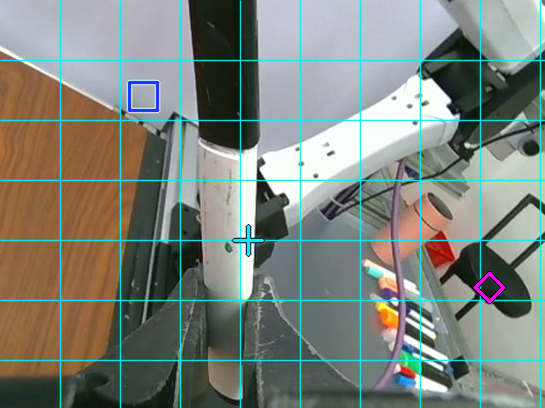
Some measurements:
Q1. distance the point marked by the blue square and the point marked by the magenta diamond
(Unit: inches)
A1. About 59.0 inches.

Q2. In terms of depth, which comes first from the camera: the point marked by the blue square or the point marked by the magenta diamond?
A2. The point marked by the blue square.

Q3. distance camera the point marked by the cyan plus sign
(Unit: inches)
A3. About 4.4 inches.

